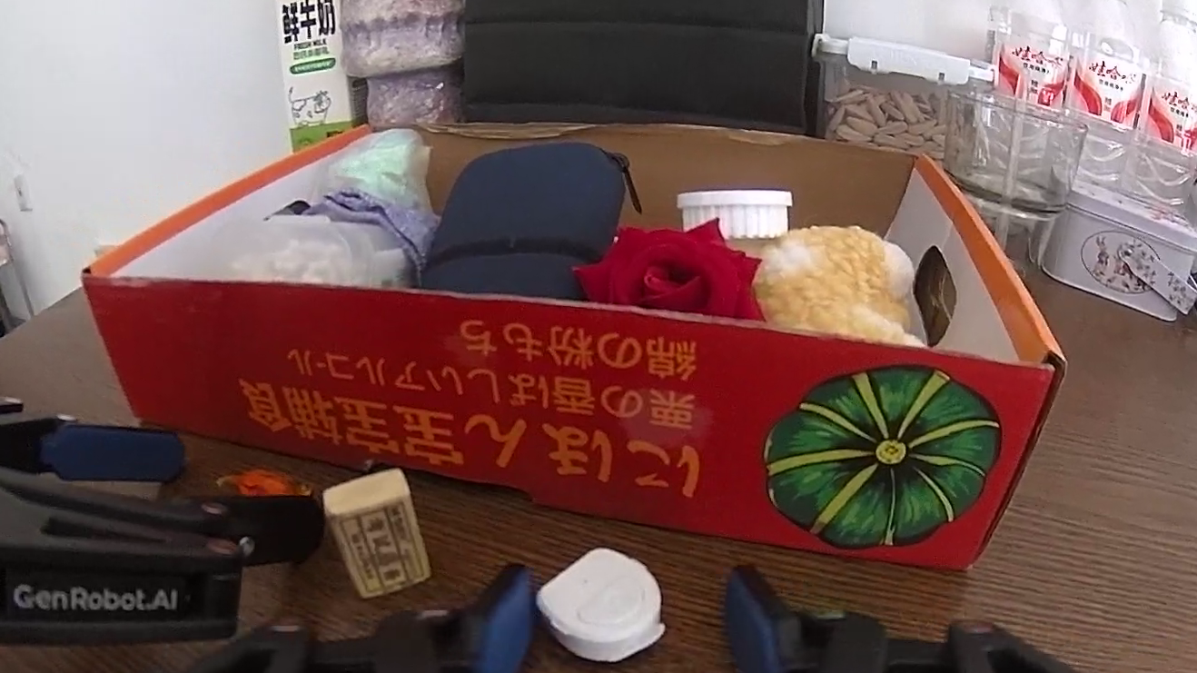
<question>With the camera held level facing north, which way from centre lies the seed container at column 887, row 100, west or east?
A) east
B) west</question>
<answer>A</answer>
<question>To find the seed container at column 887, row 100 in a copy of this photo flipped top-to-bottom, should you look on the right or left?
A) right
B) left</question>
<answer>A</answer>
